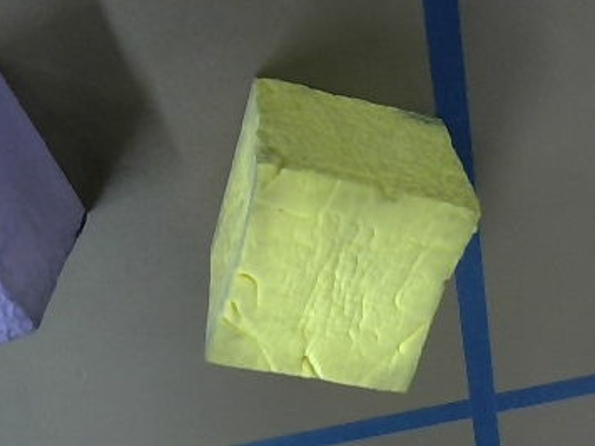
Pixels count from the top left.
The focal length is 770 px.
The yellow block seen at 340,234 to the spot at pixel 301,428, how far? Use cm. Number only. 13.9
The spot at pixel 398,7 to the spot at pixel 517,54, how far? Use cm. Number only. 3.9
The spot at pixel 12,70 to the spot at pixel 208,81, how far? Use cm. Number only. 5.7
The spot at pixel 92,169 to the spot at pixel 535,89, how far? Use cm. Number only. 14.0
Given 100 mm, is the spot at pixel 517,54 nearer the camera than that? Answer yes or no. No
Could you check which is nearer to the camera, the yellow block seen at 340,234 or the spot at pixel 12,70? yellow block seen at 340,234
